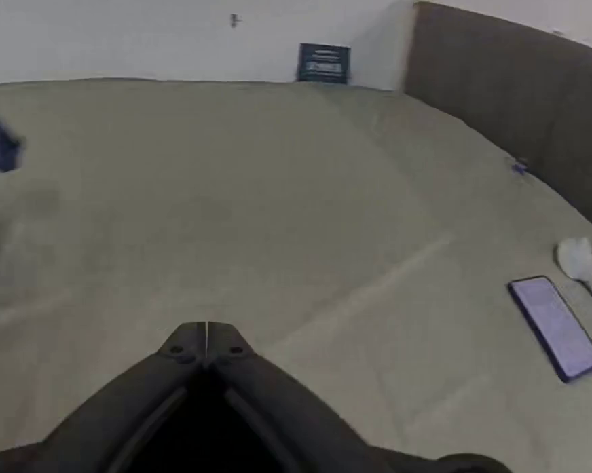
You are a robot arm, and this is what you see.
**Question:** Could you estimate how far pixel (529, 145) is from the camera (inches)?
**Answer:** 28.3

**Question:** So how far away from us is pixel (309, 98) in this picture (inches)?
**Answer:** 39.5

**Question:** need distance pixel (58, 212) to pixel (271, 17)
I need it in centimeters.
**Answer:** 90.6

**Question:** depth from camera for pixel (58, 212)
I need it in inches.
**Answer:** 17.8

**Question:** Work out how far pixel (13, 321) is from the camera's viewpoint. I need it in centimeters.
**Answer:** 31.0

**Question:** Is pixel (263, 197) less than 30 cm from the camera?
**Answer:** no

